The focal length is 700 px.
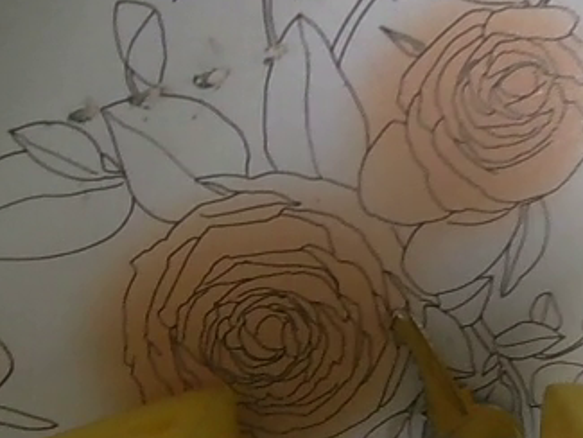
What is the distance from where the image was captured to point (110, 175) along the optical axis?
8.7cm

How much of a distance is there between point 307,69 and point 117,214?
0.096 feet

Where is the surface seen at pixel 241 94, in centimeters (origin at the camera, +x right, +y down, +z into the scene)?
(-0.6, -1.5, 8.3)

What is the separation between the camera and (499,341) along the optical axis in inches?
3.71

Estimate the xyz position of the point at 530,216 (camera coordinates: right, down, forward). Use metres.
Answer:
(0.031, 0.000, 0.088)

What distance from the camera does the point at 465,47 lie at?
8.1 cm

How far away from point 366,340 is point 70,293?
0.124 feet

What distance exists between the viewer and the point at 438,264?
0.090 metres

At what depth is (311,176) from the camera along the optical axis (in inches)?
3.41

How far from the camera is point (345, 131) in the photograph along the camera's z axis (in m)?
0.085

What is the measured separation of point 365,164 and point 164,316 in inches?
1.27

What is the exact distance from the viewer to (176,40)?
0.267 feet

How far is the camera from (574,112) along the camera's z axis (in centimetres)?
8.4

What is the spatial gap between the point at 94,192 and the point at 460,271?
1.85 inches

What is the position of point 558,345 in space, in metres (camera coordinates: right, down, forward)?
(0.037, 0.018, 0.094)

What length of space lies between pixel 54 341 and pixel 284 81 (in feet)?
0.145

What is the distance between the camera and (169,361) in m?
0.095

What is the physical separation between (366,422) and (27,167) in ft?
0.180
